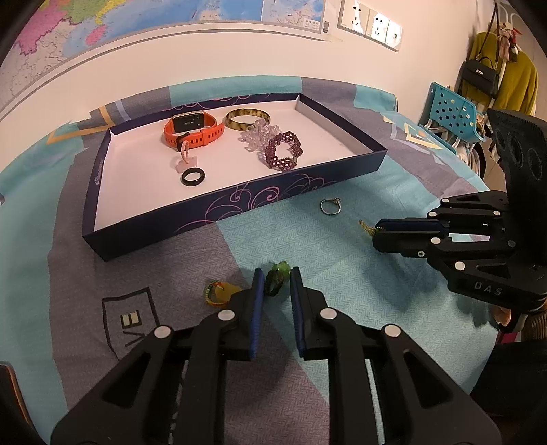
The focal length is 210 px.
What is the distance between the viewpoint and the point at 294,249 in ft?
0.484

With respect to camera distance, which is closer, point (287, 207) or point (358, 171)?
point (287, 207)

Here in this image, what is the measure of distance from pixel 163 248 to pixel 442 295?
0.228 m

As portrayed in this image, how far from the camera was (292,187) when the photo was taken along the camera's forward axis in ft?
0.555

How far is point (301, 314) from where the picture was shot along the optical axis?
0.080m

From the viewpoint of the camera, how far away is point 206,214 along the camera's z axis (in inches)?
5.58

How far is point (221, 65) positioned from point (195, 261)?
330 millimetres

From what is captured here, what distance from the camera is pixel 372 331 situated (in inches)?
2.80

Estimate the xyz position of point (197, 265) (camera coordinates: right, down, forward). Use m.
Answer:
(-0.052, 0.029, 0.130)

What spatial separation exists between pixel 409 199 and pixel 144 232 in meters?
0.256

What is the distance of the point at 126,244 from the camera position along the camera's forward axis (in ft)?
0.388

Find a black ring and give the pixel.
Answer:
(193,177)

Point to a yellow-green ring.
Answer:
(219, 293)

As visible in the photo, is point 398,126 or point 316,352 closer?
point 316,352

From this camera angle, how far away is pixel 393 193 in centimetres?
20.6

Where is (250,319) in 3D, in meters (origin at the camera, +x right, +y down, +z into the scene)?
(-0.010, 0.040, 0.077)

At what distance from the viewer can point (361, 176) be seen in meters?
0.216

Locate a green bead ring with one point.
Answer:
[275, 279]

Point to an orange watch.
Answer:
[193,132]

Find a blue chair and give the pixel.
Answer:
(451, 113)

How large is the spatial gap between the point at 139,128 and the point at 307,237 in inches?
9.72

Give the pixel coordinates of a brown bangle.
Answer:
[247,118]

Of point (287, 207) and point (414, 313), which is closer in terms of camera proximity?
point (414, 313)
